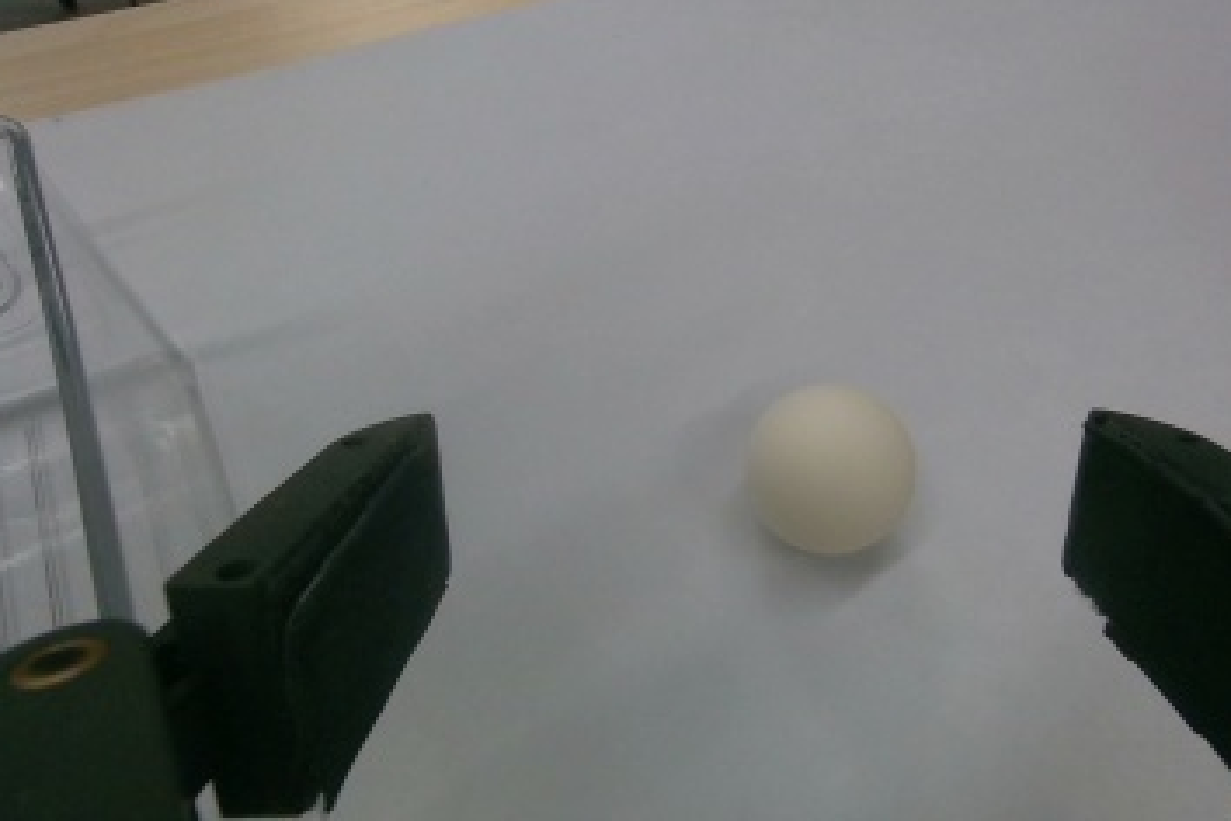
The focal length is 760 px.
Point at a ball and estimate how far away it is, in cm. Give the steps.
Position in the image: (832, 467)
Edges: (831, 384), (831, 554)
Apparent size = 554 - 384 = 170 px
Real size ~ 3.9 cm
Depth = focal length * real size / apparent size = 760 * 3.9 / 170 = 17.4 cm
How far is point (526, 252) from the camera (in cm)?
23.7
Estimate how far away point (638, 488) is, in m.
0.196
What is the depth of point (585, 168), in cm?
26.0
